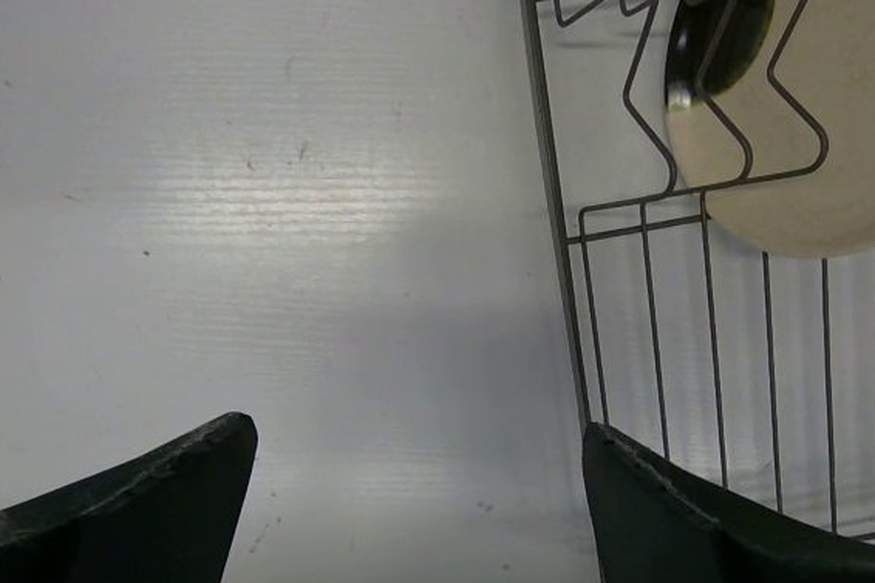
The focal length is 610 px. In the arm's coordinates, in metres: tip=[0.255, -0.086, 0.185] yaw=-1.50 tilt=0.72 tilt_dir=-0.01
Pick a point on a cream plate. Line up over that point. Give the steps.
Cream plate: pixel (857, 65)
Spot straight below the gripper: (404, 340)
Offset right in the image ≈ 0.170 m
Offset up in the image ≈ 0.116 m
Image right, in the arm's axes = (cos(yaw), sin(yaw)) = (cos(-1.50), sin(-1.50)) = (0.071, -0.997)
Image up, in the arm's axes = (-sin(yaw), cos(yaw)) = (0.997, 0.071)
Move = offset right × image right + offset up × image up = 0.170 × (0.071, -0.997) + 0.116 × (0.997, 0.071) = (0.128, -0.161) m
Goal = tip + move = (0.255, -0.086) + (0.128, -0.161) = (0.383, -0.247) m
Length of the move = √(0.128² + (-0.161)²) = 0.206 m
Already lined up (within 0.02 m)? 0.206 ≥ 0.02, so no
